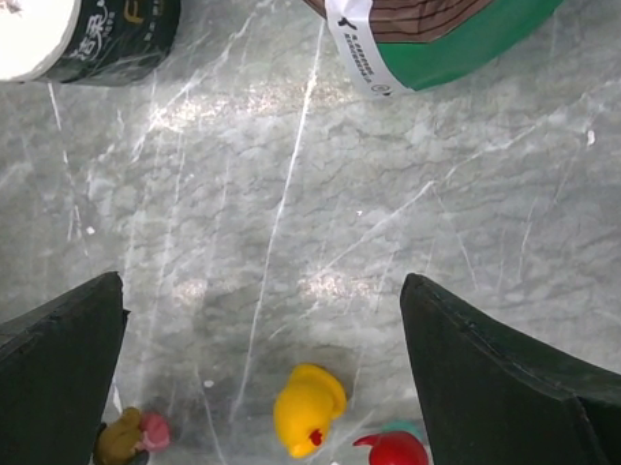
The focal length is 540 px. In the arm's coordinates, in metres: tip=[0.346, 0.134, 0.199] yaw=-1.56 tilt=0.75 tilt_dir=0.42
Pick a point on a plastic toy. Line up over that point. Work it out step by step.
Plastic toy: at (311, 401)
Where the gripper would land: (384, 194)
Offset right in the image: about -0.031 m
Offset up in the image: about -0.121 m
Image right, in the arm's axes = (cos(yaw), sin(yaw)) = (cos(-1.56), sin(-1.56)) = (0.011, -1.000)
Image up, in the arm's axes = (-sin(yaw), cos(yaw)) = (1.000, 0.011)
Move = offset right * image right + offset up * image up = -0.031 * (0.011, -1.000) + (-0.121) * (1.000, 0.011) = (-0.121, 0.030) m
Target = tip + move = (0.346, 0.134) + (-0.121, 0.030) = (0.225, 0.164) m
Length of the move = sqrt((-0.121)^2 + 0.030^2) = 0.125 m
Already lined up (within 0.02 m)? 0.125 >= 0.02, so no
